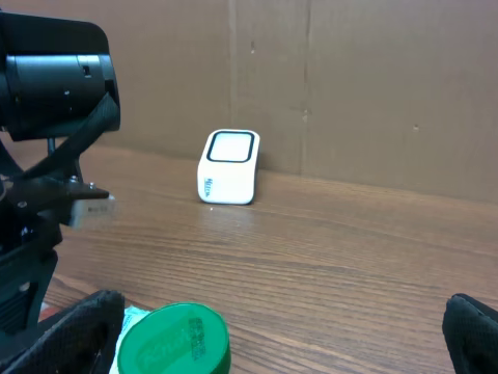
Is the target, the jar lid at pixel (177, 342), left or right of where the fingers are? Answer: Left
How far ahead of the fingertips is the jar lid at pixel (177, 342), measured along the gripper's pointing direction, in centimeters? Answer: ~7.6 centimeters
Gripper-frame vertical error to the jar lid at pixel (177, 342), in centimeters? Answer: 10.3 centimeters down
